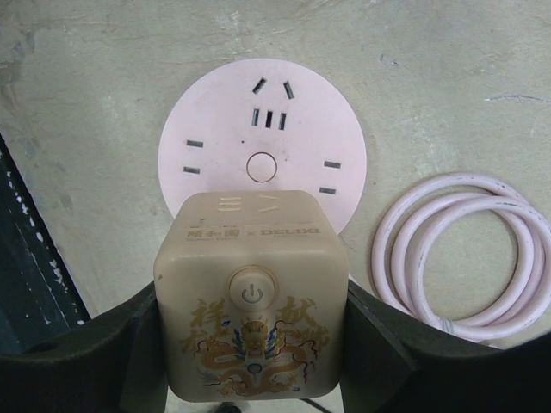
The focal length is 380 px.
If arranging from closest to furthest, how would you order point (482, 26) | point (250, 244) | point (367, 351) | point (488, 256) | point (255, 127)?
point (367, 351) → point (250, 244) → point (255, 127) → point (482, 26) → point (488, 256)

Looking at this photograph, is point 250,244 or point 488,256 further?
point 488,256

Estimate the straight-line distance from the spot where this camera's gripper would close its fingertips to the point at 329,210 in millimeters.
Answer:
57

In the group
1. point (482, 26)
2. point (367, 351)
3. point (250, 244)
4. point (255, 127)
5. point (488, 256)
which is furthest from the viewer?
point (488, 256)

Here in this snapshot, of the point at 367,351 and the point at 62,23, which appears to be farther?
the point at 62,23

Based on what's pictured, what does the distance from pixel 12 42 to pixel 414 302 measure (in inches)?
10.25

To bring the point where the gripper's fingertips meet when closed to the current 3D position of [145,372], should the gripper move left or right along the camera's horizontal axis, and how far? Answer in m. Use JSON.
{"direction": "left", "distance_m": 0.023}

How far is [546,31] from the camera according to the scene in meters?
0.200

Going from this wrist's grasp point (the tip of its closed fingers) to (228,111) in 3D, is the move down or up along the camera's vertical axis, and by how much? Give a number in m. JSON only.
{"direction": "up", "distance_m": 0.073}

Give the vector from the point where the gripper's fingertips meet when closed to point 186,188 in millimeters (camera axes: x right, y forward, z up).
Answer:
(-35, 33, 37)

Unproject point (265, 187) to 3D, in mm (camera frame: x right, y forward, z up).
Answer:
(-5, 182, 9)

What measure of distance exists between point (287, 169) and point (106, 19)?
0.124 meters

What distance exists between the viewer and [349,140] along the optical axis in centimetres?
17.8

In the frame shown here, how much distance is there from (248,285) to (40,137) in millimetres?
166

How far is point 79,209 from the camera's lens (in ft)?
0.684

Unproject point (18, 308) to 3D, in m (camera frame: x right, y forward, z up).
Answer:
(-0.153, 0.213, -0.061)

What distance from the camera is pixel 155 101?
200mm

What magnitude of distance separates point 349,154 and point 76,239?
0.160 metres

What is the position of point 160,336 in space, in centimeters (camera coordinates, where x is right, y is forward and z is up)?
(-3.3, 10.3, -3.7)

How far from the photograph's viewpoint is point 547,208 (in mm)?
217

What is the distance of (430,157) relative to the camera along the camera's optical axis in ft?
0.688

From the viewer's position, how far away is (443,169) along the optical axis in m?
0.211

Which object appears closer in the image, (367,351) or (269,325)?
(367,351)

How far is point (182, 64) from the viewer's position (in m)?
0.197

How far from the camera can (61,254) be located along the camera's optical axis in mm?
213

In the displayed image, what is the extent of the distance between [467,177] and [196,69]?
15.8 cm

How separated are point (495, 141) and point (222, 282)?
0.180 m
